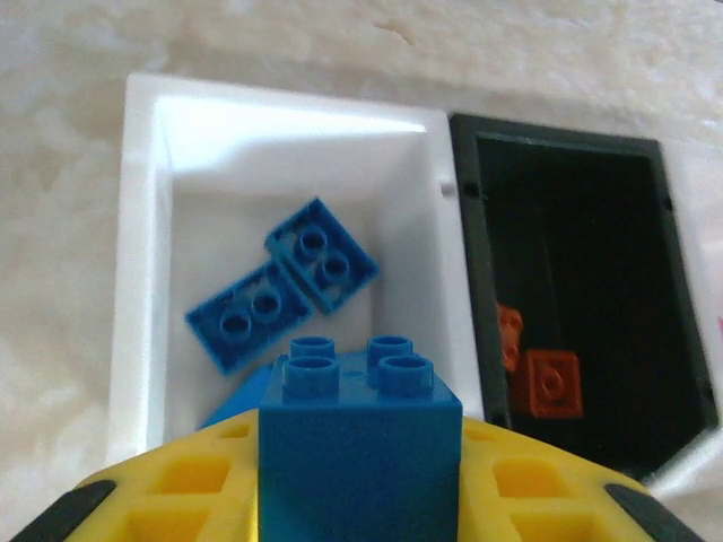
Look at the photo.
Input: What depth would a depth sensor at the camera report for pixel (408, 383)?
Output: around 7.0 centimeters
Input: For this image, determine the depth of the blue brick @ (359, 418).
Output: around 6.6 centimeters
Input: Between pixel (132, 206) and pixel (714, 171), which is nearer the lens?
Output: pixel (132, 206)
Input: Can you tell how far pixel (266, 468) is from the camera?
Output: around 6.6 centimeters
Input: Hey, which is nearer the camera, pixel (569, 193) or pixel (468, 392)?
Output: pixel (468, 392)
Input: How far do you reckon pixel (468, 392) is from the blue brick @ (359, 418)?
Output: around 10.5 centimeters
